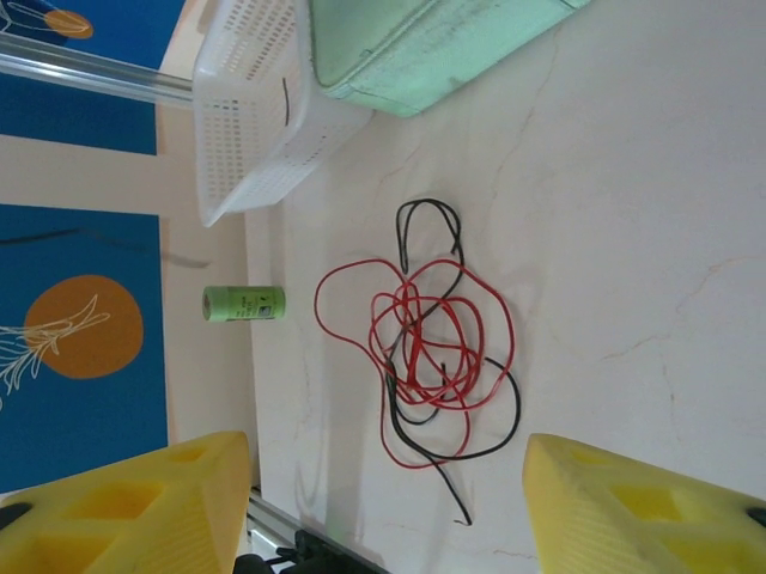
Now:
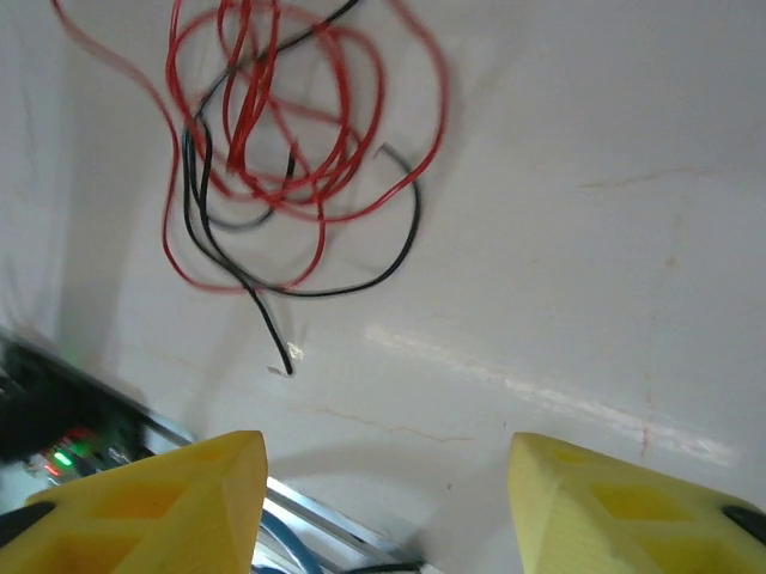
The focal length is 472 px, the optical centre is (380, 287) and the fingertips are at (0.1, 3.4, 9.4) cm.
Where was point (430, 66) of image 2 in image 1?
[501, 308]
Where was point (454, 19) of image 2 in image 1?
[507, 281]
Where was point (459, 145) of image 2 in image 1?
[529, 348]
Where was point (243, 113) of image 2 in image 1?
[412, 353]
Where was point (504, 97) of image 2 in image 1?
[543, 316]
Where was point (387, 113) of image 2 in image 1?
[486, 337]
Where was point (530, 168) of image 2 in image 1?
[569, 353]
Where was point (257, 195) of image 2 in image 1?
[427, 400]
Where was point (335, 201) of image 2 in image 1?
[472, 395]
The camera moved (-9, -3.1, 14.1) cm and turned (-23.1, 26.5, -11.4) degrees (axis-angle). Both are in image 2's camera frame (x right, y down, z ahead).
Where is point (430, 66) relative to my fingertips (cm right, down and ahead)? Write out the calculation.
Match in image 1: (501, 308)
Lens distortion: small
Without the rotation = (501, 308) rotated by (23.1, -26.5, 11.4) degrees = (291, 111)
Parallax in x = 291 - 430 = -139 px
Pixels from centre = 291 - 380 = -89 px
Depth = (focal length * move right - pixels from centre * move ahead) / parallax = (472 * (-9) - (-89) * 14.1) / (-139) = (-4248 - (-1254.9)) / (-139) = -2993.1 / (-139) = 21.5 cm
Right of the camera = (x - centre x) * depth / focal length = (430 - 380) * 21.5 / 472 = 2.3 cm
Down from the camera = (y - centre y) * depth / focal length = (66 - 287) * 21.5 / 472 = -10.1 cm
Offset = (right, down, depth) - fingertips = (2.3, -10.1, 21.5) - (0.1, 3.4, 9.4) = (2.2, -13.5, 12.1) cm
Between the fingers? no
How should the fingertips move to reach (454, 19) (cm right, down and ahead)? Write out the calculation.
Match in image 1: (507, 281)
Lens distortion: small
Without the rotation = (507, 281) rotated by (23.1, -26.5, 11.4) degrees = (303, 83)
Parallax in x = 303 - 454 = -151 px
Pixels from centre = 303 - 380 = -77 px
Depth = (focal length * move right - pixels from centre * move ahead) / parallax = (472 * (-9) - (-77) * 14.1) / (-151) = (-4248 - (-1085.7)) / (-151) = -3162.3 / (-151) = 20.9 cm
Right of the camera = (x - centre x) * depth / focal length = (454 - 380) * 20.9 / 472 = 3.3 cm
Down from the camera = (y - centre y) * depth / focal length = (19 - 287) * 20.9 / 472 = -11.9 cm
Offset = (right, down, depth) - fingertips = (3.3, -11.9, 20.9) - (0.1, 3.4, 9.4) = (3.2, -15.3, 11.5) cm
Between the fingers? no
